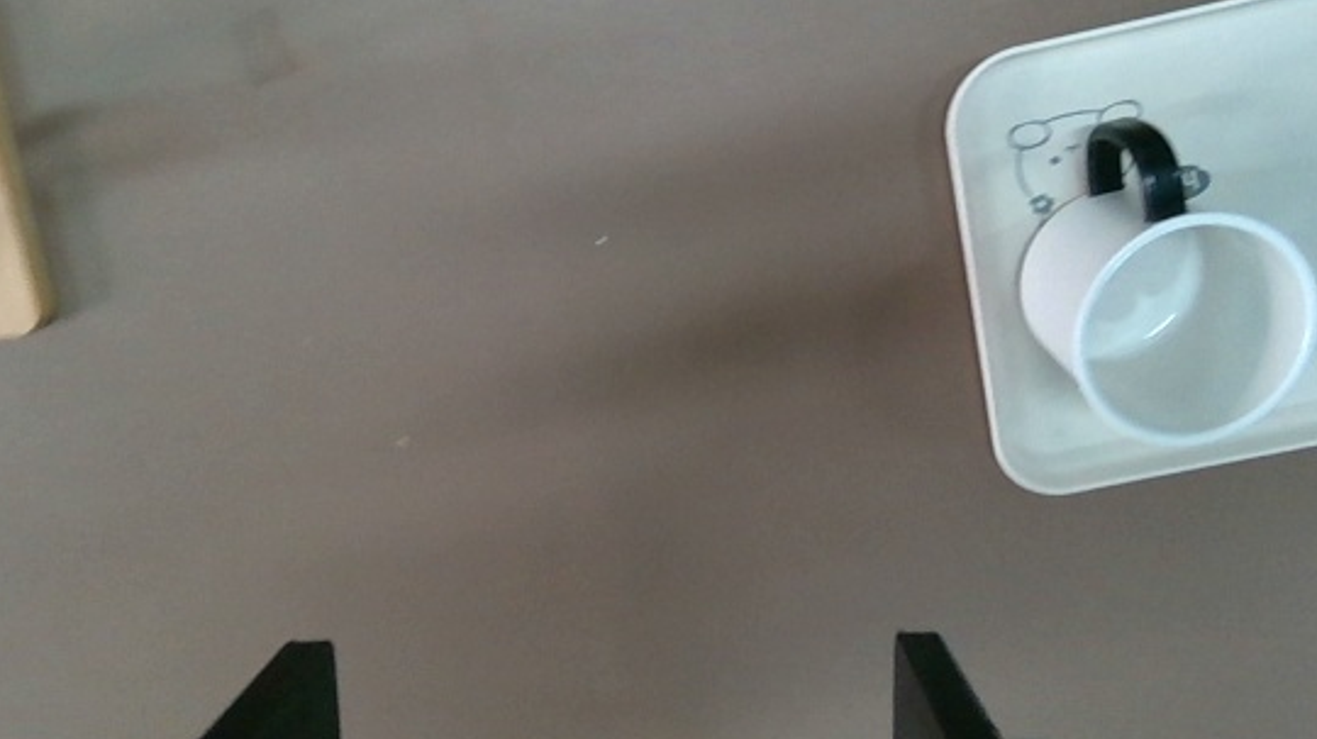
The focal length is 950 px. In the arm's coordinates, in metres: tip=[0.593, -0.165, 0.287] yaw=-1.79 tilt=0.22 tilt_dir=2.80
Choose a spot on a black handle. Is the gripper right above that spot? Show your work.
Black handle: at (1115, 137)
Spot straight below the gripper: (674, 245)
Offset right in the picture ≈ 0.186 m
Offset up in the picture ≈ 0.052 m
Picture right, in the arm's axes = (cos(yaw), sin(yaw)) = (cos(-1.79), sin(-1.79)) = (-0.217, -0.976)
Picture up, in the arm's axes = (-sin(yaw), cos(yaw)) = (0.976, -0.217)
Move = offset right × picture right + offset up × picture up = 0.186 × (-0.217, -0.976) + 0.052 × (0.976, -0.217) = (0.010, -0.193) m
Target = tip + move = (0.593, -0.165) + (0.010, -0.193) = (0.603, -0.358) m
Distance to move = √(0.010² + (-0.193)²) = 0.193 m
Lined up (within 0.02 m)? 0.193 ≥ 0.02, so no
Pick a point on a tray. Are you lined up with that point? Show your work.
Tray: at (1303, 96)
Spot straight below the gripper: (674, 245)
Offset right in the picture ≈ 0.283 m
Offset up in the picture ≈ 0.064 m
Picture right, in the arm's axes = (cos(yaw), sin(yaw)) = (cos(-1.79), sin(-1.79)) = (-0.217, -0.976)
Picture up, in the arm's axes = (-sin(yaw), cos(yaw)) = (0.976, -0.217)
Move = offset right × picture right + offset up × picture up = 0.283 × (-0.217, -0.976) + 0.064 × (0.976, -0.217) = (0.001, -0.290) m
Target = tip + move = (0.593, -0.165) + (0.001, -0.290) = (0.594, -0.455) m
Distance to move = √(0.001² + (-0.290)²) = 0.290 m
Lined up (within 0.02 m)? 0.290 ≥ 0.02, so no
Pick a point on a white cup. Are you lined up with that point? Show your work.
White cup: at (1179, 315)
Spot straight below the gripper: (674, 245)
Offset right in the picture ≈ 0.241 m
Offset up in the picture ≈ -0.038 m
Picture right, in the arm's axes = (cos(yaw), sin(yaw)) = (cos(-1.79), sin(-1.79)) = (-0.217, -0.976)
Picture up, in the arm's axes = (-sin(yaw), cos(yaw)) = (0.976, -0.217)
Move = offset right × picture right + offset up × picture up = 0.241 × (-0.217, -0.976) + (-0.038) × (0.976, -0.217) = (-0.089, -0.227) m
Target = tip + move = (0.593, -0.165) + (-0.089, -0.227) = (0.504, -0.392) m
Distance to move = √((-0.089)² + (-0.227)²) = 0.244 m
Lined up (within 0.02 m)? 0.244 ≥ 0.02, so no
